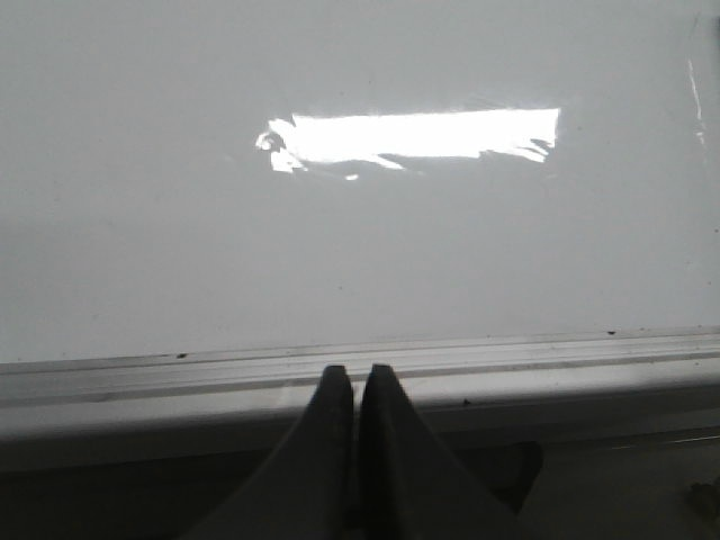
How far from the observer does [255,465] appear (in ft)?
0.503

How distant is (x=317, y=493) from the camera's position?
2.71 inches

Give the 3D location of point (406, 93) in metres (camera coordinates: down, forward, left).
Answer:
(-0.054, 0.196, -0.016)

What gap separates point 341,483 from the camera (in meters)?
0.072

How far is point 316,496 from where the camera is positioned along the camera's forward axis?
0.223 feet

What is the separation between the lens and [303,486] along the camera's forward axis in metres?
0.070

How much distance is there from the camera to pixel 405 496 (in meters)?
0.069

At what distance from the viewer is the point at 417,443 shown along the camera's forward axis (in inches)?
3.26

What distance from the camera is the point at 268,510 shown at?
0.212 feet

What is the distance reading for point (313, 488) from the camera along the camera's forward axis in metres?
0.070

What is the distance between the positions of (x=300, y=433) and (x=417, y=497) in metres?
0.022

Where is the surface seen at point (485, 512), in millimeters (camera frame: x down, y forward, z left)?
(32, 67, -15)

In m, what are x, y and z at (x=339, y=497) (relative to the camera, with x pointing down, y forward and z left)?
(0.030, 0.068, 0.003)
